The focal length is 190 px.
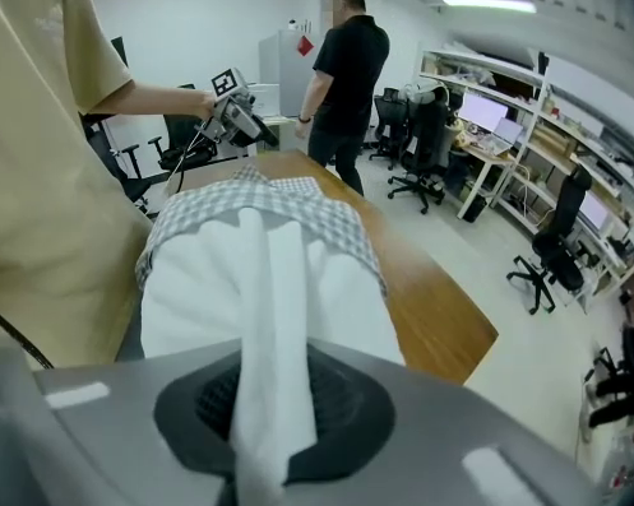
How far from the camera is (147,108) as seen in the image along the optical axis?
251mm

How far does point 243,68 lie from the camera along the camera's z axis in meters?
1.498

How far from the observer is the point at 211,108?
315 mm

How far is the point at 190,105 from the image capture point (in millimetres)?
297
